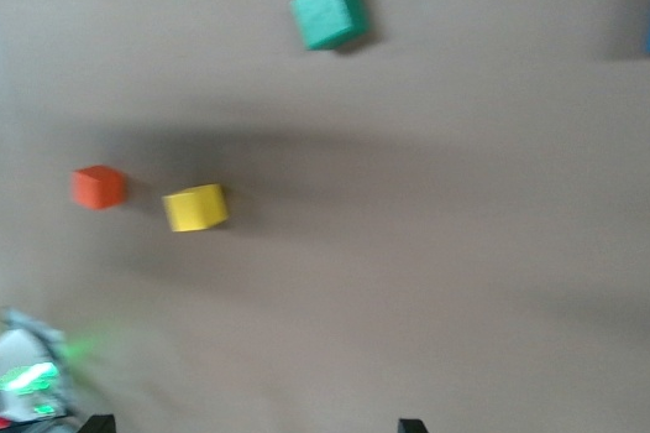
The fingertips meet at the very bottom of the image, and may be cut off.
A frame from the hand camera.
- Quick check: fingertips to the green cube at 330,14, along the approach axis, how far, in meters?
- The green cube at 330,14 is 0.304 m ahead.
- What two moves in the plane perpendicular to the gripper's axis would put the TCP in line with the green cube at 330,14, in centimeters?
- To line the gripper up with the green cube at 330,14 in its own frame, it should move 4.8 cm to the right and 24.7 cm up.
